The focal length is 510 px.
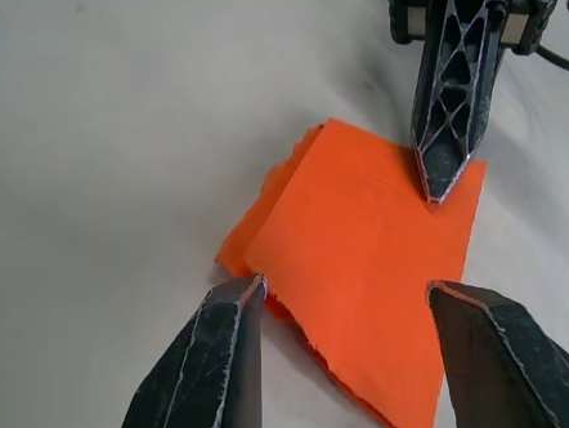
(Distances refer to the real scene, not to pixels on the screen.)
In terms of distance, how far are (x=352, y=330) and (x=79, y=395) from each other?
68 millimetres

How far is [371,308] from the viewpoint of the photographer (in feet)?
0.459

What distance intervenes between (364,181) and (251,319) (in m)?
0.093

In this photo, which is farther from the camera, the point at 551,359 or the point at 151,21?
the point at 151,21

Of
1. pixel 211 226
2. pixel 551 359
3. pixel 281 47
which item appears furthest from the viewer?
pixel 281 47

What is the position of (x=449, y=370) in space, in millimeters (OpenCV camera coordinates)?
(30, 29, 89)

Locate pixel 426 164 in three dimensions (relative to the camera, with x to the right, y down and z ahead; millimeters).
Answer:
(52, -18, 181)

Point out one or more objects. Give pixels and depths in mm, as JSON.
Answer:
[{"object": "paper", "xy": [361, 257], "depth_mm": 148}]

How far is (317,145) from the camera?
6.32 inches

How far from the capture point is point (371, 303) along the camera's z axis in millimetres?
141

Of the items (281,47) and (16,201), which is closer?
(16,201)

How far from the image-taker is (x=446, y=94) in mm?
183

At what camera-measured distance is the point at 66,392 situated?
9.2 centimetres

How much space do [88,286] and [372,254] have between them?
0.268 ft

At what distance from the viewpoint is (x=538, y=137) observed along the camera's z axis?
26.3cm

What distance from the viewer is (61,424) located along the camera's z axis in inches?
3.48

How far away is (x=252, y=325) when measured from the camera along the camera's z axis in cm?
8.4

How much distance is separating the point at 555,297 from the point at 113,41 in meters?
0.184
